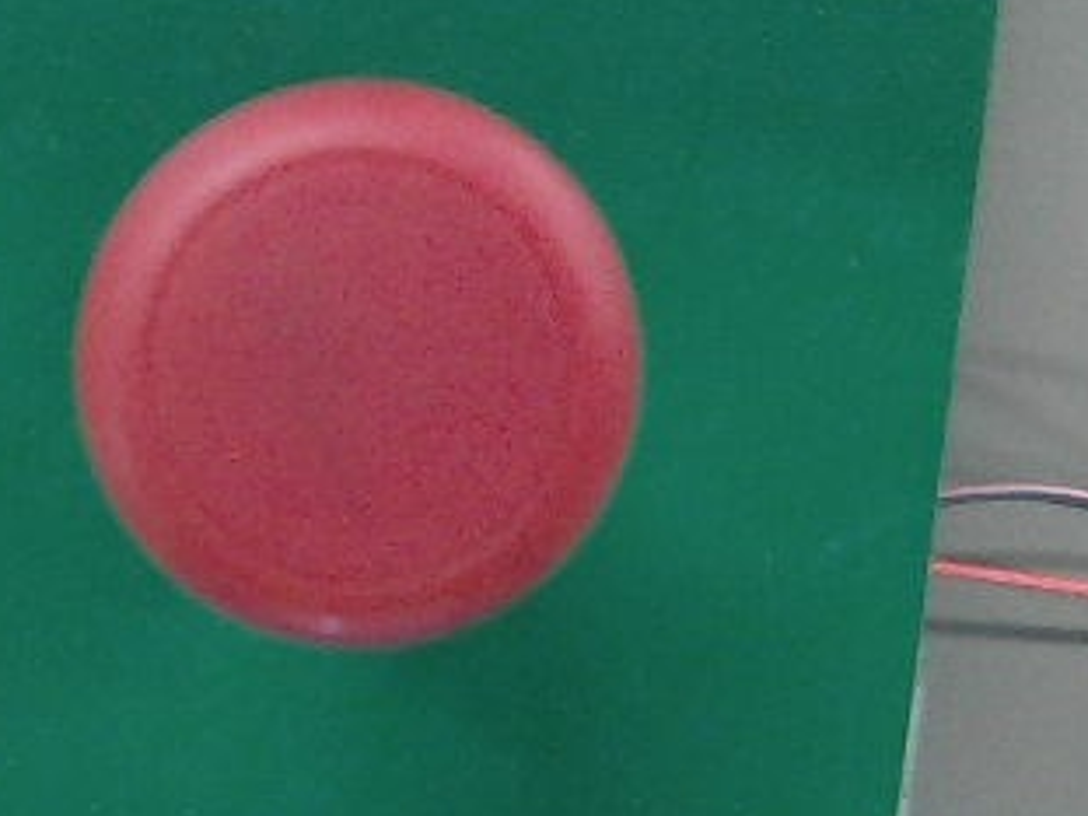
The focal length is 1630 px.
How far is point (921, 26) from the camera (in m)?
0.176
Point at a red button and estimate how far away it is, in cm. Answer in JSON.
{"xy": [362, 313], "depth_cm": 14.7}
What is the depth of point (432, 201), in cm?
14.7
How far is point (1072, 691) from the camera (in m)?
0.261
